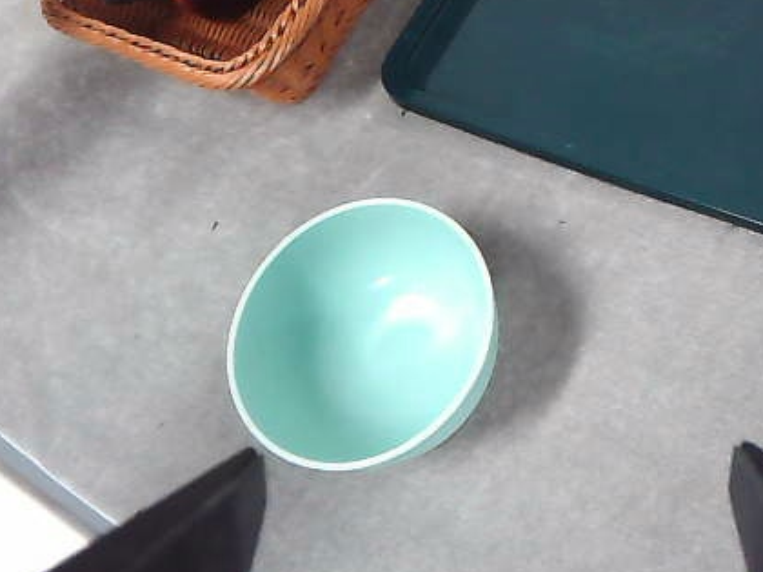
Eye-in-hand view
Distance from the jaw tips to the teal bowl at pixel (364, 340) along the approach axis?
253 mm
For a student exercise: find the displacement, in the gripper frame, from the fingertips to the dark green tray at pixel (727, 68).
112 mm right / 22 mm up / 306 mm forward
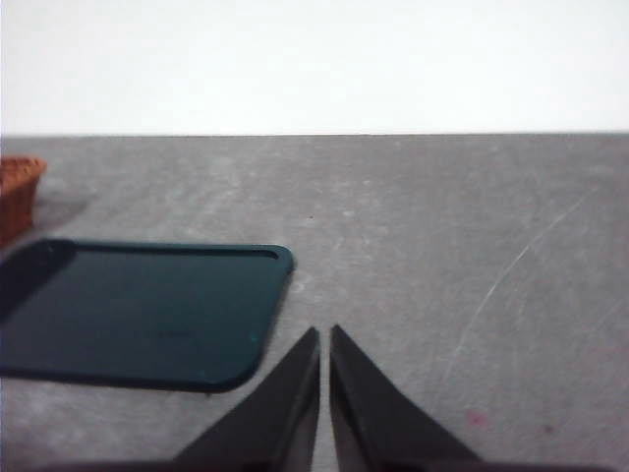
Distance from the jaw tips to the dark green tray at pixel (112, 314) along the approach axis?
194 mm
